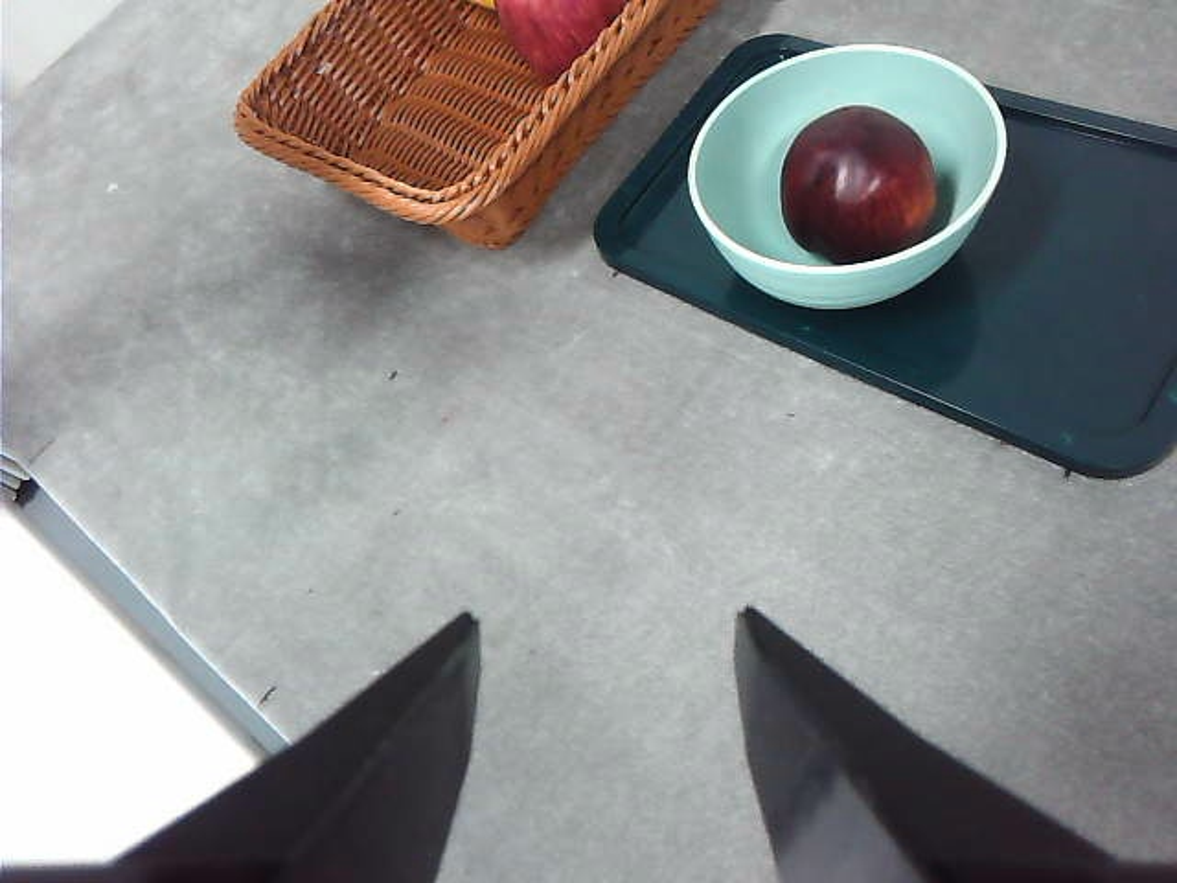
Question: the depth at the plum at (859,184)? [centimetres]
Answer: 32.0 cm.

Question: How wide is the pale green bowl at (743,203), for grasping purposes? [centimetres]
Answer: 11.8 cm.

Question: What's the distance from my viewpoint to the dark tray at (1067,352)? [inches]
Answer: 12.7 in.

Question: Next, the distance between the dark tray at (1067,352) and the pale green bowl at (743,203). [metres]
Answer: 0.144 m.

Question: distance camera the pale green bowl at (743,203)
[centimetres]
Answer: 36.7 cm.

